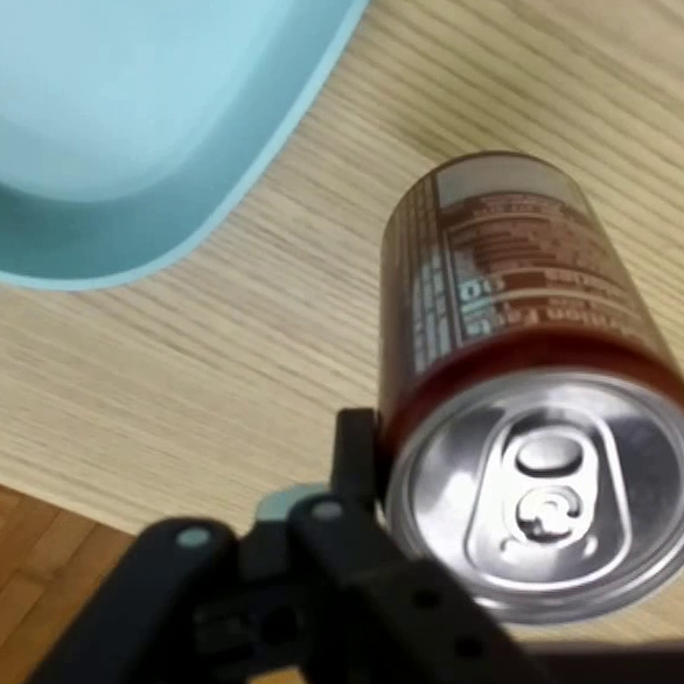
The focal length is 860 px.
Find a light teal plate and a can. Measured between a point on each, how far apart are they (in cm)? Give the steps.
Light teal plate: at (30, 104), depth ≈ 24.7 cm
Can: at (544, 442), depth ≈ 13.5 cm
Gap across the image ≈ 15.3 cm
Depth gap = 24.7 - 13.5 = 11.2 cm
Distance = sqrt(gap across the image^2 + depth gap^2) = sqrt(15.3^2 + 11.2^2) = 19.0 cm
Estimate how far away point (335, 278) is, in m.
0.281
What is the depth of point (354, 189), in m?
0.264
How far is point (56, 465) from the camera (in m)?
0.321
